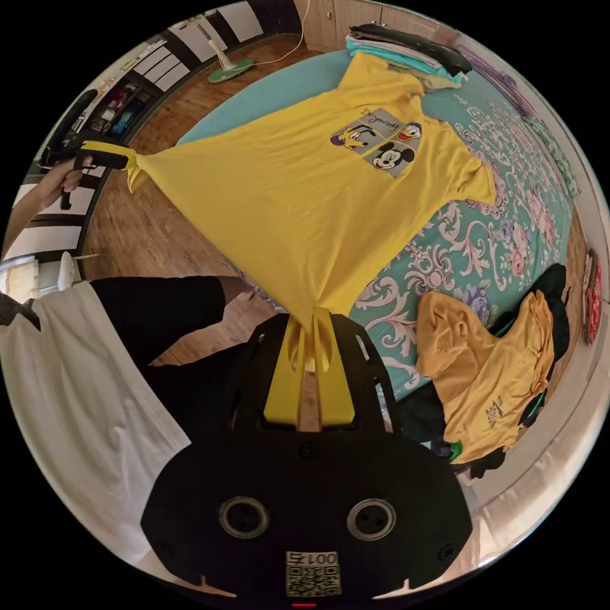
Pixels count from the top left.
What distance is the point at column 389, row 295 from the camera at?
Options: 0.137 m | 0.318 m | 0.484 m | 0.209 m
0.318 m

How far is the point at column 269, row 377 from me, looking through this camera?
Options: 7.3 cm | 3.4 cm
7.3 cm

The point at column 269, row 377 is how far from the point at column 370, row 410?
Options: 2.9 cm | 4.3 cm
4.3 cm

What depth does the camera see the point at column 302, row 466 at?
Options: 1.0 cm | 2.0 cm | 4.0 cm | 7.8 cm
4.0 cm

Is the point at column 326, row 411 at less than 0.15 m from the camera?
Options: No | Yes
Yes

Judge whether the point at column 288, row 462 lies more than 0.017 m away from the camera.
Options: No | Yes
Yes

